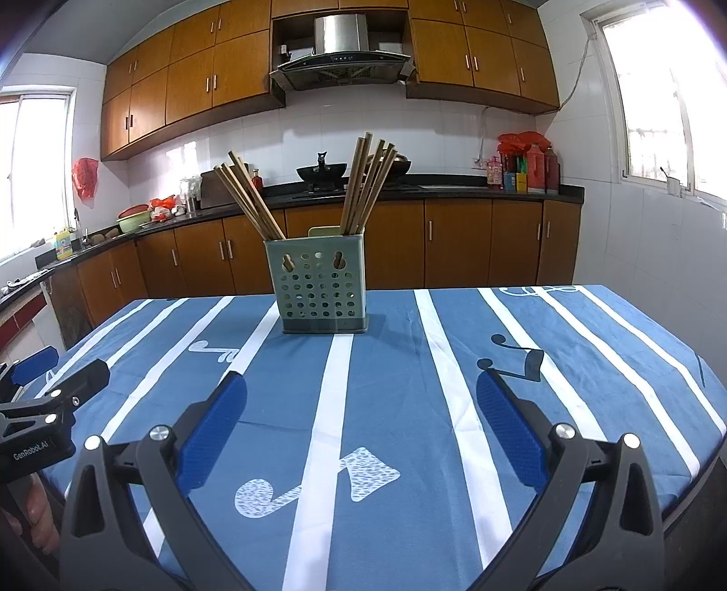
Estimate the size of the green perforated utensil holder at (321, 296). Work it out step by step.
Physical size ≈ 15.4 cm
Opposite edges: (313, 227), (319, 333)
Size in the image = √((319 − 313)² + (333 − 227)²) = 106 px
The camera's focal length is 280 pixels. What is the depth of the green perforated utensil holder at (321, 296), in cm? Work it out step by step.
Distance from the camera = focal length × physical size ÷ size in the image = 280 × 15.4 ÷ 106 = 40.7 cm
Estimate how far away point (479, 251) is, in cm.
151.1
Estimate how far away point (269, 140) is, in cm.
171.7
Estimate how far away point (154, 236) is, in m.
1.395
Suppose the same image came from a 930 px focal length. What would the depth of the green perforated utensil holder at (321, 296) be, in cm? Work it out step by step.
Distance from the camera = focal length × physical size ÷ size in the image = 930 × 15.4 ÷ 106 = 135.1 cm
